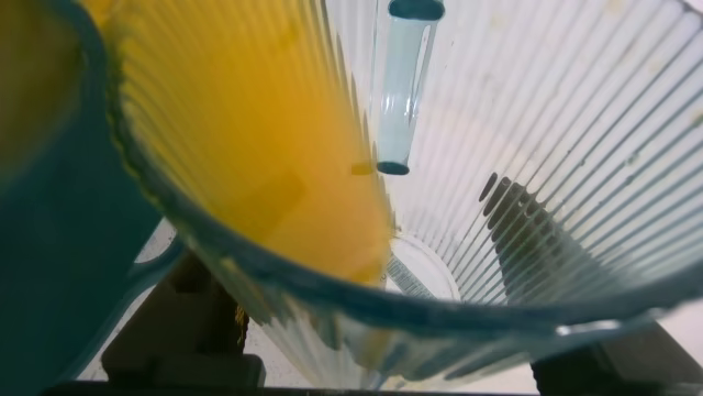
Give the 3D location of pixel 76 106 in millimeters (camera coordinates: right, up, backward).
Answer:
(-130, 46, -168)

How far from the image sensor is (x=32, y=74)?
0.513 ft

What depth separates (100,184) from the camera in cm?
15.1

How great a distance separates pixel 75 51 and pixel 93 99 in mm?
24

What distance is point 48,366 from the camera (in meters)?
0.109

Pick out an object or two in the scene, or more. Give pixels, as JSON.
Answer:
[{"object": "cup", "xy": [527, 188]}, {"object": "orange liquid", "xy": [253, 143]}]

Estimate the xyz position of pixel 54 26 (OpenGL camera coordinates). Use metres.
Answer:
(-0.136, 0.080, -0.162)

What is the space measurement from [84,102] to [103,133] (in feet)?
0.072

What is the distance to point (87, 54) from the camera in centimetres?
17.2

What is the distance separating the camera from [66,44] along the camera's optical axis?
166 mm

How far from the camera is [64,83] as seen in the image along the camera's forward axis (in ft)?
0.545

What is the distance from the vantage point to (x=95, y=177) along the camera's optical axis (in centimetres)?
15.3

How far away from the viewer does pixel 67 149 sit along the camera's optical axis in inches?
6.28
